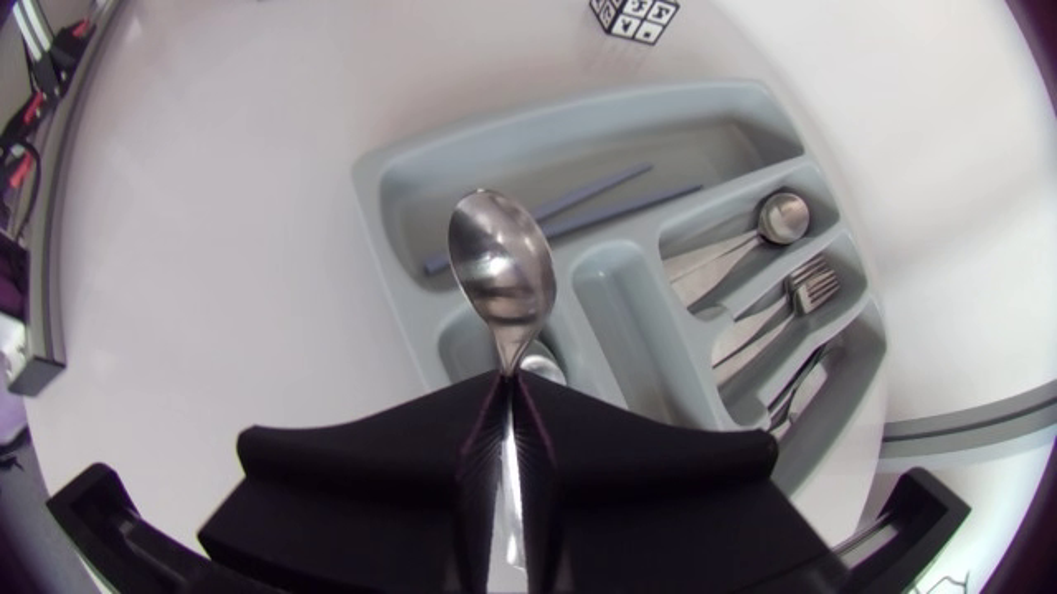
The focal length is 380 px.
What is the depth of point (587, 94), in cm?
20.1
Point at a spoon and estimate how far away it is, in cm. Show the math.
Position in the image: (497, 241)
Endpoints: (470, 196), (537, 334)
Size in pixels = sqrt((537 - 470)^2 + (334 - 196)^2) = 153 px
Real size: about 4.0 cm
Distance from the camera = focal length * real size / size in pixels = 380 * 4.0 / 153 = 9.9 cm
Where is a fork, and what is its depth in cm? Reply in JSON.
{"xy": [813, 282], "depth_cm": 25.2}
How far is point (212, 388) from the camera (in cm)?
15.0
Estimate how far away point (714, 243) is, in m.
0.247
